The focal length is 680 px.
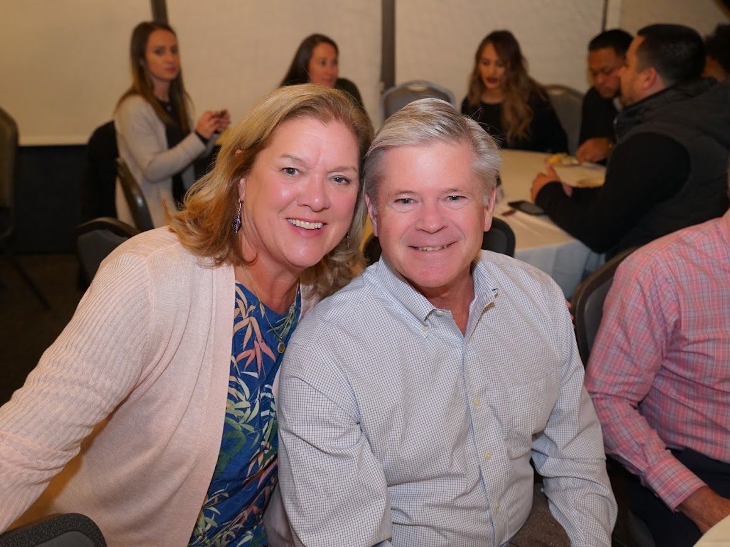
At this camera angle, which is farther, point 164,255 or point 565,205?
point 565,205

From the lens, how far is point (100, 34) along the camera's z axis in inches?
209

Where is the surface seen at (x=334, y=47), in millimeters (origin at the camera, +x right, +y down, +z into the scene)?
(-198, -1490, 4466)

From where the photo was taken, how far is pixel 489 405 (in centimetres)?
143

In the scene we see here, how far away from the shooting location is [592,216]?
8.87 ft

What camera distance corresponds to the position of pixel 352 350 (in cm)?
133

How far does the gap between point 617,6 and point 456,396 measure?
5.60m

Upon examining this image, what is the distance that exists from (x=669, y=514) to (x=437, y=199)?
1.01 metres

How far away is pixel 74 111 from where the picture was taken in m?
5.43

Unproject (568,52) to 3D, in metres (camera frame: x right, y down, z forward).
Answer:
(1.80, -1.95, 5.98)

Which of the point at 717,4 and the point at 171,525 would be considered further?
the point at 717,4

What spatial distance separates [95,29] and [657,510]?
205 inches

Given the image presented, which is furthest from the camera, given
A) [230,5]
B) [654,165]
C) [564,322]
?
[230,5]

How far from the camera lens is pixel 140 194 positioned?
2.65 metres

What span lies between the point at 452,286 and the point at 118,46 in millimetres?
4767

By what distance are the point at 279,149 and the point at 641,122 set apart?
1916 millimetres

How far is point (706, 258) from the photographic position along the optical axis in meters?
1.69

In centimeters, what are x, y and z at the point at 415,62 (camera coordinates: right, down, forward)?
(43, -183, 587)

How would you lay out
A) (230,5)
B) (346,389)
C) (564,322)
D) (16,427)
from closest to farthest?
(16,427)
(346,389)
(564,322)
(230,5)

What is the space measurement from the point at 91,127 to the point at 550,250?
4.20m

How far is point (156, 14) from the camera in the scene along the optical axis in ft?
17.6

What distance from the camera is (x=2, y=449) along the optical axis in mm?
1053

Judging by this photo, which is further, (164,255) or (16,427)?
(164,255)
